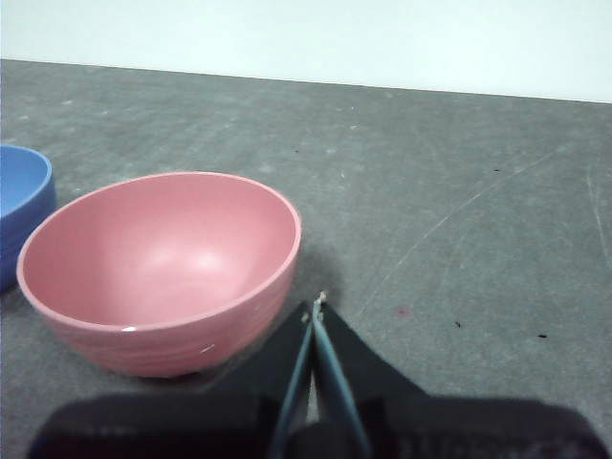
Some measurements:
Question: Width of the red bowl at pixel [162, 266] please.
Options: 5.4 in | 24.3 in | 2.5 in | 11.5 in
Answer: 5.4 in

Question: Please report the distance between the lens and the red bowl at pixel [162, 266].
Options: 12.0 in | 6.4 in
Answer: 12.0 in

